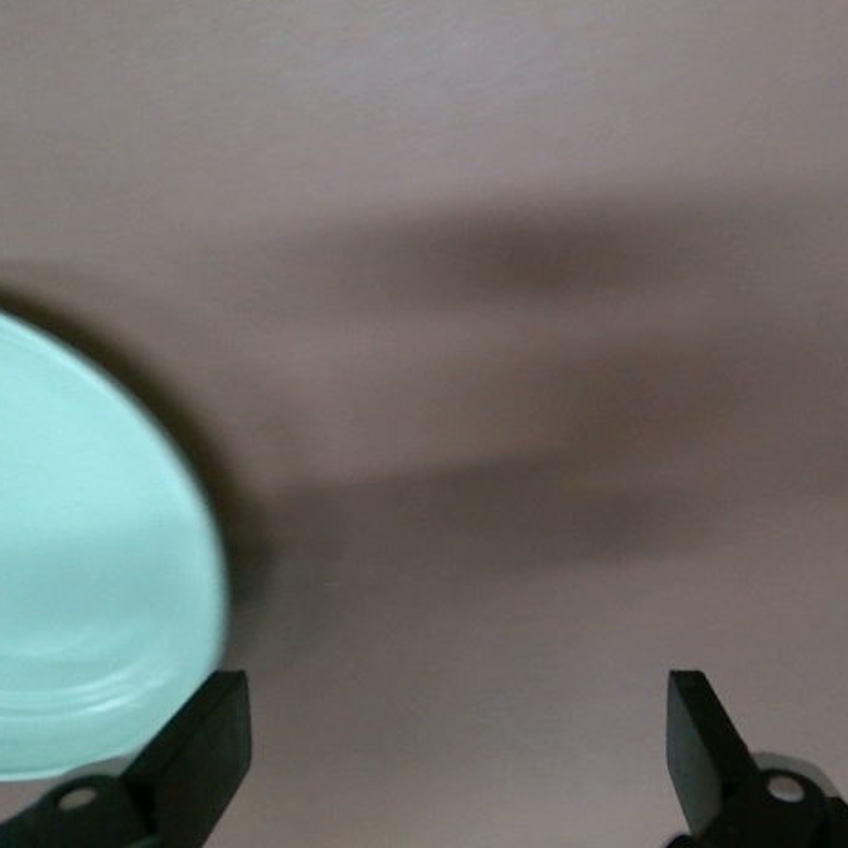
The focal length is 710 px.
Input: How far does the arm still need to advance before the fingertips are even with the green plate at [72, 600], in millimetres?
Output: 104 mm.
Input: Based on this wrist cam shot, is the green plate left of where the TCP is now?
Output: Yes.
